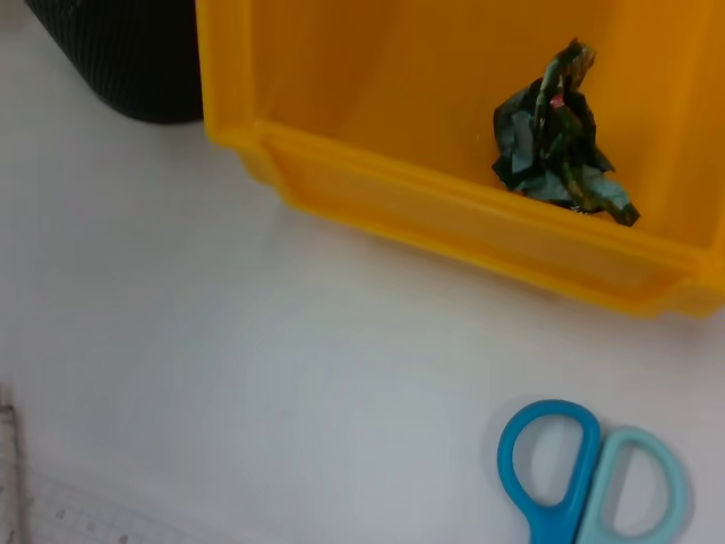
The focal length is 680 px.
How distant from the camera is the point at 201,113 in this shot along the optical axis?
25.0 centimetres

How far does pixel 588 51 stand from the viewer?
19.2 cm

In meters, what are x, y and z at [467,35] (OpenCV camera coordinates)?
(0.035, -0.086, 0.251)

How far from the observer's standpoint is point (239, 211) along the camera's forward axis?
23.8 cm

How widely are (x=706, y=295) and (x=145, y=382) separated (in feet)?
0.535

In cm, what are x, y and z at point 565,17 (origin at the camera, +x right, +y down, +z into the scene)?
(7.1, -9.3, 25.1)

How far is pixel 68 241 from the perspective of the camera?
0.239 m

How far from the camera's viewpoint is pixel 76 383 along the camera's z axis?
221 millimetres

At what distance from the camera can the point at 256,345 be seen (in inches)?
8.69

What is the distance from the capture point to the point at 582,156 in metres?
0.210

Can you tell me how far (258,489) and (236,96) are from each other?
113mm

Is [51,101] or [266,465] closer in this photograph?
[266,465]

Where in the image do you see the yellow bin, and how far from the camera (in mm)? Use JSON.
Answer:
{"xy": [453, 217], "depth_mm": 179}

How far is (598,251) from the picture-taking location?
166 mm

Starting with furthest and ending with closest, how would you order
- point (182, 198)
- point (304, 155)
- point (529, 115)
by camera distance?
point (182, 198), point (529, 115), point (304, 155)

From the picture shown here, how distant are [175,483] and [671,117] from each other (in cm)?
19.9

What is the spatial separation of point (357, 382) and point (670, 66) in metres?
0.154

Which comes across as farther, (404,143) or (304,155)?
(404,143)
